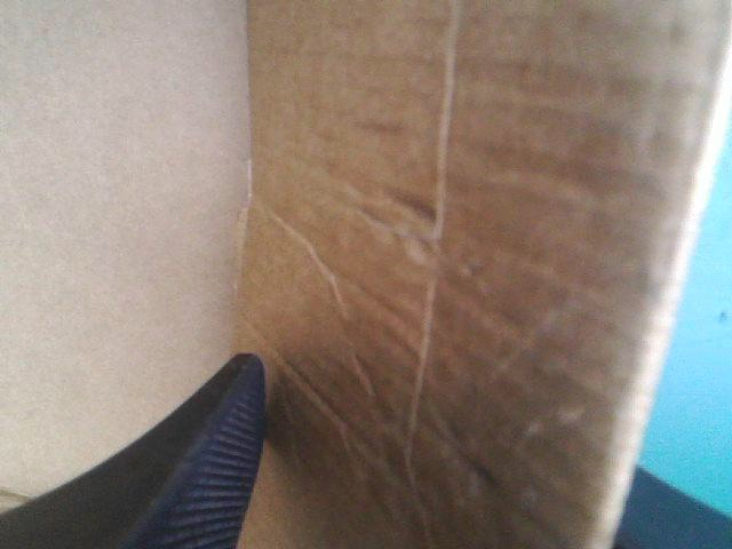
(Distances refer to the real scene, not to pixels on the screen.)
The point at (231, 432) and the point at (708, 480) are 19.7cm apart.
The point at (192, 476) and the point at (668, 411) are 18.8cm apart.
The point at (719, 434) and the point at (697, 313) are 4.8cm apart.
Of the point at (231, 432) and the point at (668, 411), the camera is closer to the point at (231, 432).
